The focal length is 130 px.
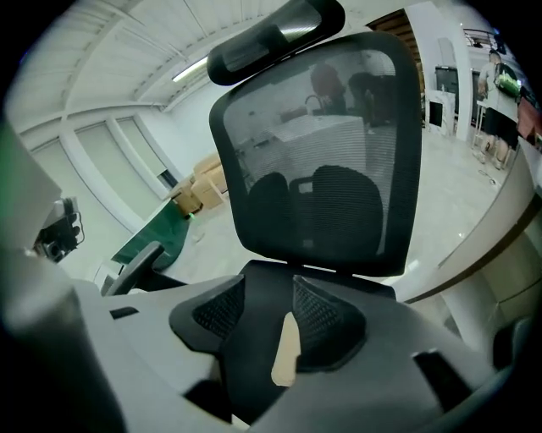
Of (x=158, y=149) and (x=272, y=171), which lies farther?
(x=158, y=149)

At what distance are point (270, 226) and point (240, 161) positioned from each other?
0.643ft

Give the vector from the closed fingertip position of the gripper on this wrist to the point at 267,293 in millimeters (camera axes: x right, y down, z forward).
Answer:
(-4, 188, 239)

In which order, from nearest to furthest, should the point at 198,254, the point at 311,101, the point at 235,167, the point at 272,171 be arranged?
the point at 311,101 < the point at 272,171 < the point at 235,167 < the point at 198,254

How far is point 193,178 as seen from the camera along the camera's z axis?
2.239m

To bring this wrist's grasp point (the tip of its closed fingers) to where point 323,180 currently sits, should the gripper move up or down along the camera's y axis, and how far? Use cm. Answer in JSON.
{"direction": "up", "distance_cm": 12.0}

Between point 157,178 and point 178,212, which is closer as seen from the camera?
point 178,212

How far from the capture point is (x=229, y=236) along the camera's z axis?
53.23 inches

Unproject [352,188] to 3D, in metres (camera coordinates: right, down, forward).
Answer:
(0.155, -0.048, 0.216)

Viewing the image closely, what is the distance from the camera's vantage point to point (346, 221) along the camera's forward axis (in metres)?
0.242

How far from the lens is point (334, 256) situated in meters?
0.282

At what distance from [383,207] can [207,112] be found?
4906 millimetres

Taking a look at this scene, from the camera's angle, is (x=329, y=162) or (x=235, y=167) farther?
(x=235, y=167)

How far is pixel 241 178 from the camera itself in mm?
346

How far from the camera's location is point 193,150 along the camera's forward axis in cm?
367.2

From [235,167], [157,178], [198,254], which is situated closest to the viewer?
[235,167]

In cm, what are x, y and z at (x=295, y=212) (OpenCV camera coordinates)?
(5.7, -0.2, 29.9)

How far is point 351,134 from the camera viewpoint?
186 mm

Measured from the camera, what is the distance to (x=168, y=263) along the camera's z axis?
4.475ft

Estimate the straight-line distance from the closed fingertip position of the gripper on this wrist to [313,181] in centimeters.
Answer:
21.2

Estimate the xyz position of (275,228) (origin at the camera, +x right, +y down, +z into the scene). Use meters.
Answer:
(0.013, 0.041, 0.344)

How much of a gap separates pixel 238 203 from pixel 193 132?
15.583 feet

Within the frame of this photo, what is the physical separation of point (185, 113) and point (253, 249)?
5006 mm

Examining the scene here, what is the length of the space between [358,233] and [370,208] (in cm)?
6.0

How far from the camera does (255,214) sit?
36.1cm

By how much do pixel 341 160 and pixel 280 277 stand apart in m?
0.354

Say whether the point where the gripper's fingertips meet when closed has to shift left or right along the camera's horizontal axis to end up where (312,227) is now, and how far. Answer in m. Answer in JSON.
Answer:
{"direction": "right", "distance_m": 0.103}
